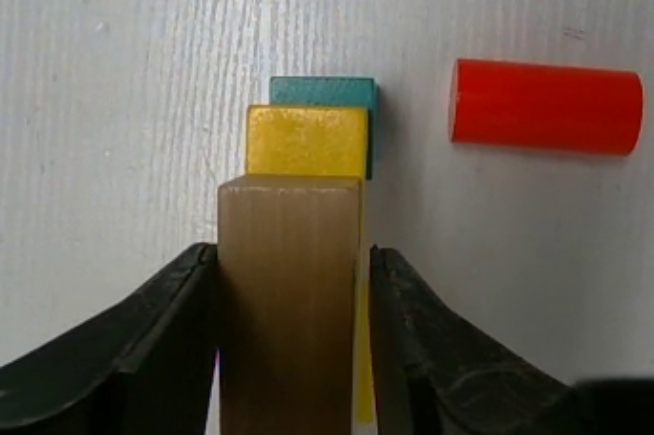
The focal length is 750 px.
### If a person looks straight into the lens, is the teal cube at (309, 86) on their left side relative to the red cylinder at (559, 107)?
no

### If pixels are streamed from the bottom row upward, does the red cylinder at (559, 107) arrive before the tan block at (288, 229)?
no

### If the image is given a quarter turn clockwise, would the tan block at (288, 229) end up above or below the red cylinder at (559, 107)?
above

